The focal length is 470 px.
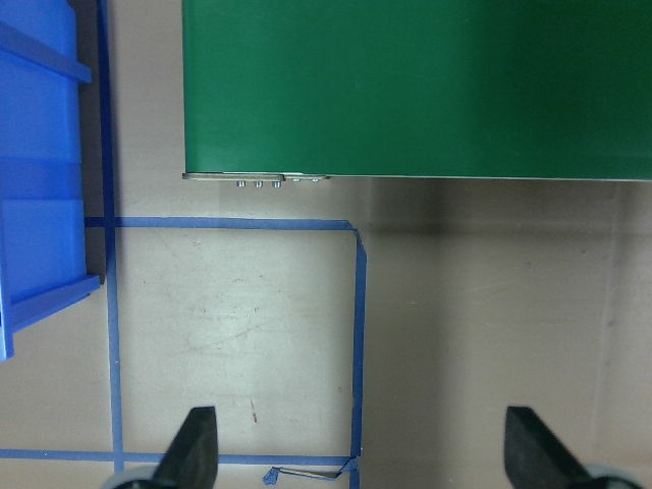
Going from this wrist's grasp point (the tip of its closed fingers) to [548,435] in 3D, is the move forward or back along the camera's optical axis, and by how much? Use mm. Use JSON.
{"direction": "back", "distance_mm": 35}

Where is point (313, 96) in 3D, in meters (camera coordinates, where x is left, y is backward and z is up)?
(0.012, -0.366, 0.116)

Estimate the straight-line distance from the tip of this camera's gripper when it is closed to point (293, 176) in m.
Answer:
0.245

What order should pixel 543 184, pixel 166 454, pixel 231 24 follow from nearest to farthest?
1. pixel 166 454
2. pixel 231 24
3. pixel 543 184

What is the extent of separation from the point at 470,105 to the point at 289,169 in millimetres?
149

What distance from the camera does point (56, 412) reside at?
471 mm

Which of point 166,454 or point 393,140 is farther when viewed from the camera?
point 393,140

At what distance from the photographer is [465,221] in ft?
1.468

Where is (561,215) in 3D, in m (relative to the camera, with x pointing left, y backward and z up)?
(-0.220, -0.447, 0.029)

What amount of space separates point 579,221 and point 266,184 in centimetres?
29.8

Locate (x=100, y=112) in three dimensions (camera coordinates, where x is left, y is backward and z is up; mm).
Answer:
(210, -435, 123)

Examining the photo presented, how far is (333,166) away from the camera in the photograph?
1.219 ft

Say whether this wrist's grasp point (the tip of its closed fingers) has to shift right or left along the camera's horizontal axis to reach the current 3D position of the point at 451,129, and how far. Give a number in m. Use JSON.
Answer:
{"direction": "right", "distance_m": 0.084}

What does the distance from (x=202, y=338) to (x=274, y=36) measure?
11.12 inches

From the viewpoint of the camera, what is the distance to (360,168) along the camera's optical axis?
0.372 meters

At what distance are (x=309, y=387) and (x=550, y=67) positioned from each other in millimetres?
353

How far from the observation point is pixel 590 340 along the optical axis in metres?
0.462

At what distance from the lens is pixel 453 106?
1.204 feet

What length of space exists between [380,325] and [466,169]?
173mm

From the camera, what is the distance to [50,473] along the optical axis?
47.9 centimetres

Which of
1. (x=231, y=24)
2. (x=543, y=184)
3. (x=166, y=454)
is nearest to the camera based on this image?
(x=166, y=454)

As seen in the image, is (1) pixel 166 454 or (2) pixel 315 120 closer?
(1) pixel 166 454

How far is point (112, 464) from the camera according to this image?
47.7cm

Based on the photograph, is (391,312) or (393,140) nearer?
(393,140)

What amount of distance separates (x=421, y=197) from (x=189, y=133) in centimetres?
21.4

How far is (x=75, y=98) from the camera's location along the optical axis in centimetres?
42.0

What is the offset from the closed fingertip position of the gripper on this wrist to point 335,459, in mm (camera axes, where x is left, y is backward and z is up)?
(5, -316, -158)
